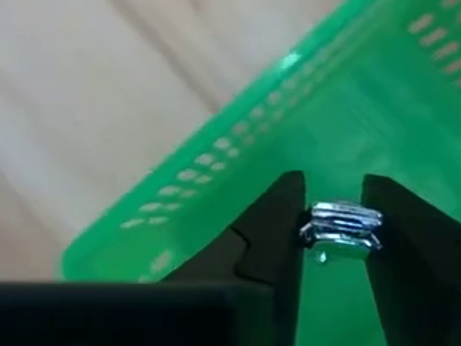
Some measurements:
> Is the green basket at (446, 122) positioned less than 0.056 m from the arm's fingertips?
No.
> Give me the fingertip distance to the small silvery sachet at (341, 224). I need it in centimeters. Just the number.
2.4
